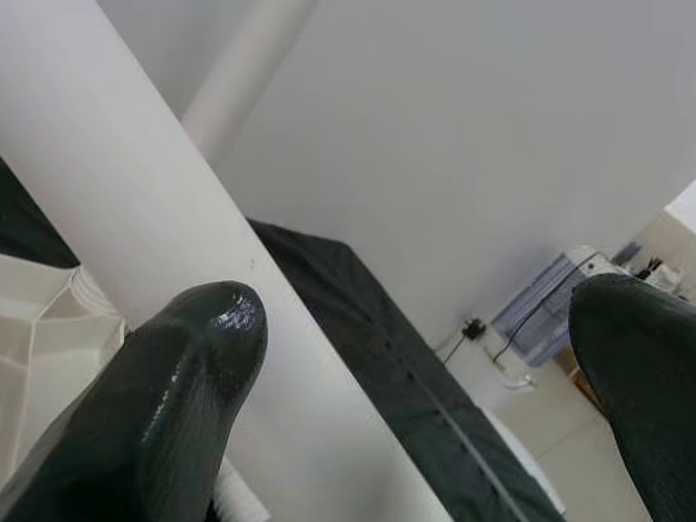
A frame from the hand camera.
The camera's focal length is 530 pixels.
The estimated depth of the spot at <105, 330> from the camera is 34.9 centimetres.
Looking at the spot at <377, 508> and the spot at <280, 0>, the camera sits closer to the spot at <377, 508>.
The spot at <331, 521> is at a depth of 10.7 centimetres.
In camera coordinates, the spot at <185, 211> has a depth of 11.6 centimetres.
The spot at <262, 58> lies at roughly 30.4 centimetres from the camera.
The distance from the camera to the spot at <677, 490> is 6.7 centimetres.
